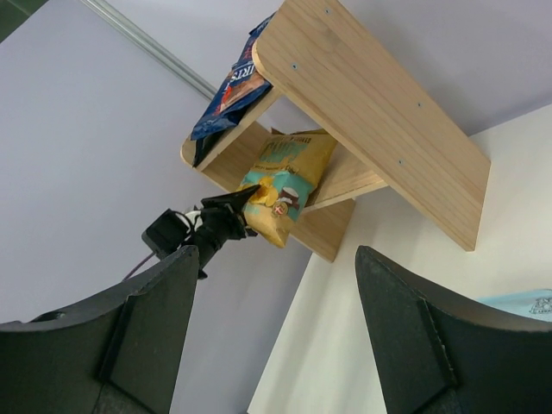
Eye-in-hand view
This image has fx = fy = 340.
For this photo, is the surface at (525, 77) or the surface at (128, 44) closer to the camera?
The surface at (525, 77)
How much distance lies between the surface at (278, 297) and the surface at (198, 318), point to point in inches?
9.3 inches
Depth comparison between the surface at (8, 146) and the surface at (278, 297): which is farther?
The surface at (278, 297)
